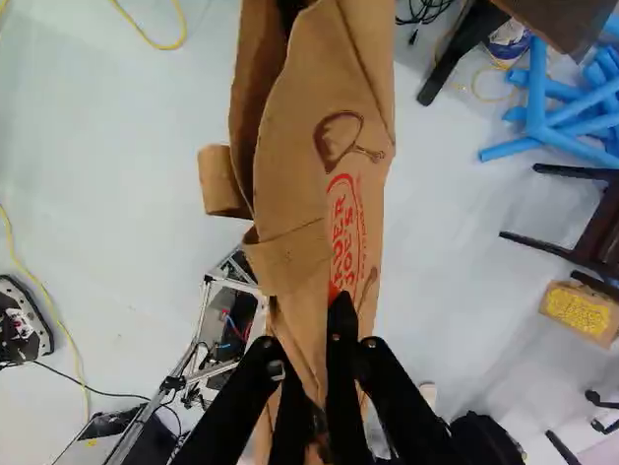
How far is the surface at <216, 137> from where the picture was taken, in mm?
1148mm

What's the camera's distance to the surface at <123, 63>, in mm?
1089mm

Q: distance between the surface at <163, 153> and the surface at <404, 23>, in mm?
1223mm

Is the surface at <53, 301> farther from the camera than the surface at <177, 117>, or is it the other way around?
The surface at <53, 301>

